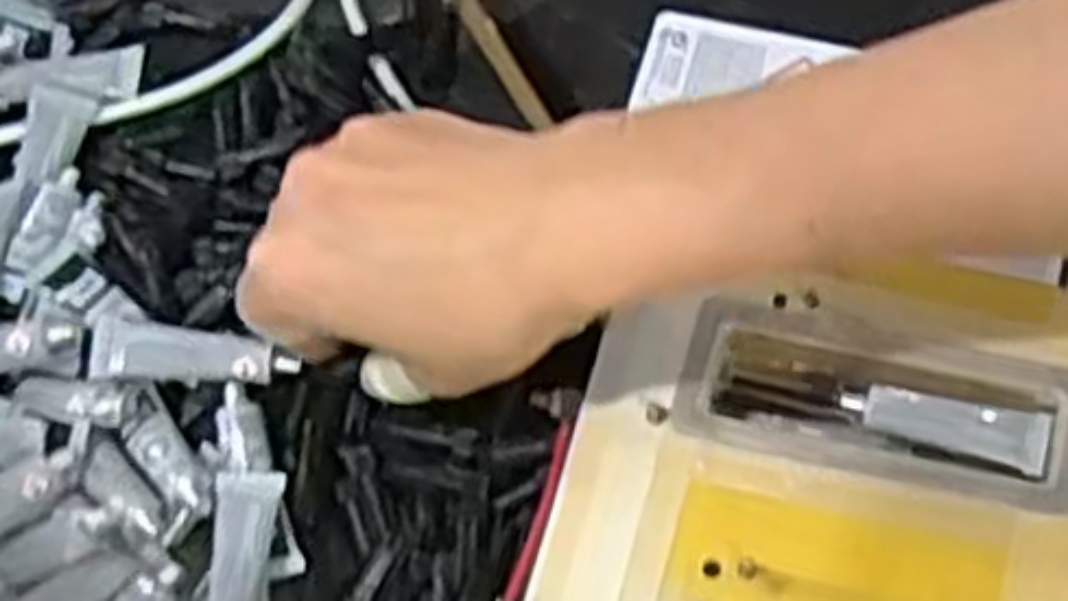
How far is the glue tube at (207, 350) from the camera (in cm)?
43.4
